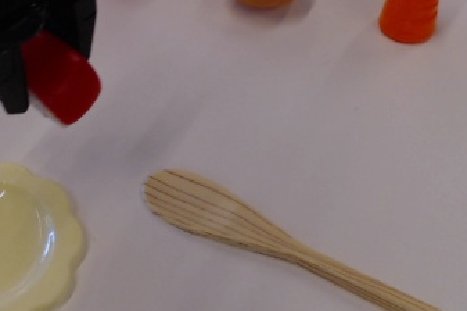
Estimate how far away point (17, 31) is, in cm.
35.9
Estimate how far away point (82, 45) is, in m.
0.390
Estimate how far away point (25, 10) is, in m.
0.359
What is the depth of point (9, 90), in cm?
36.2
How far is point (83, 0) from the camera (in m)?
0.367
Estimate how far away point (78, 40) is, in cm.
38.6
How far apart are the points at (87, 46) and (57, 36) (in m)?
0.016
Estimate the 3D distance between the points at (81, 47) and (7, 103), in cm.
4.5
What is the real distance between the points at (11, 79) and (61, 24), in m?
0.043
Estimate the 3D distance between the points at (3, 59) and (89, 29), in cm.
5.4
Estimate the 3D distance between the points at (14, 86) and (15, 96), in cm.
0.7
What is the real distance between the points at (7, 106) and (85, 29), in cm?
4.9
